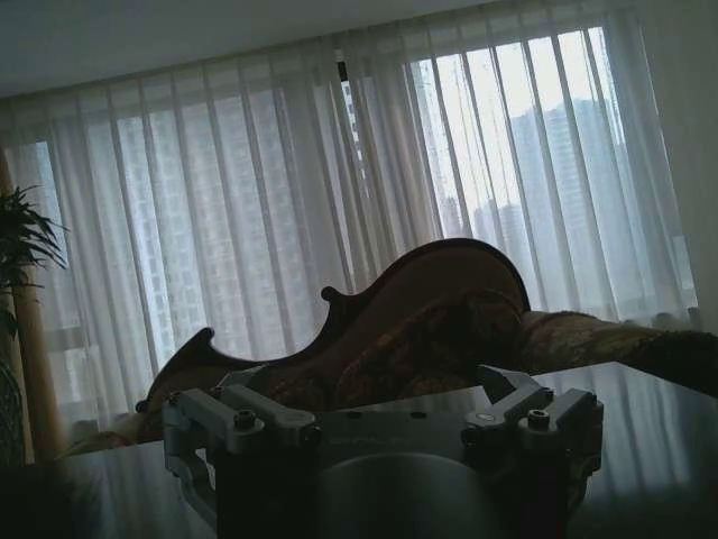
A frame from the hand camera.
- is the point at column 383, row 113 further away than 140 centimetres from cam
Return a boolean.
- True
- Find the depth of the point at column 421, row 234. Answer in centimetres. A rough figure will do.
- 242 centimetres.
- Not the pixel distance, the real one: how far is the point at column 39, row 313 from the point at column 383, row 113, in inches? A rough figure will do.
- 87 inches.
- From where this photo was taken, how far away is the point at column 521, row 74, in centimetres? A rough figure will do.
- 242 centimetres.
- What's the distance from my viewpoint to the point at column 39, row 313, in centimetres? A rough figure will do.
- 240 centimetres.
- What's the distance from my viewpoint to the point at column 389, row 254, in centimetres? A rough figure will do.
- 241 centimetres.
